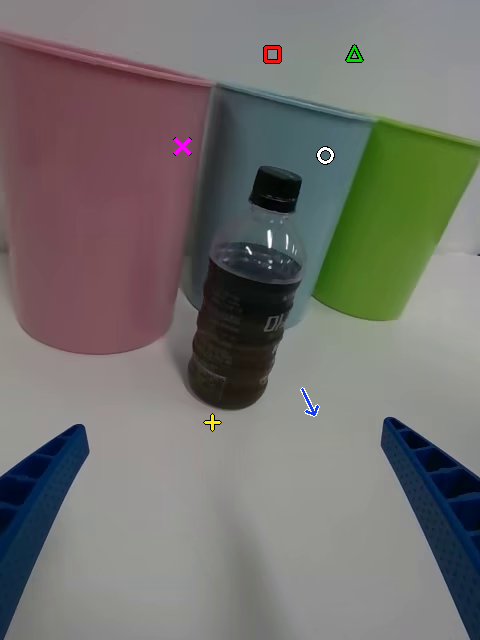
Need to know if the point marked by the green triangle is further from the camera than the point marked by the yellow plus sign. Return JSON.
{"result": true}
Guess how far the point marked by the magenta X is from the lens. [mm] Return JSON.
{"result_mm": 286}
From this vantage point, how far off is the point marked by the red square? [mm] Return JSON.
{"result_mm": 446}
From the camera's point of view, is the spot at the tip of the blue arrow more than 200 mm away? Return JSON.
{"result": true}
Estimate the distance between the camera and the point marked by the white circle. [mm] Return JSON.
{"result_mm": 335}
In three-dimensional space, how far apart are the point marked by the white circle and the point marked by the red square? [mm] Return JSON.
{"result_mm": 200}
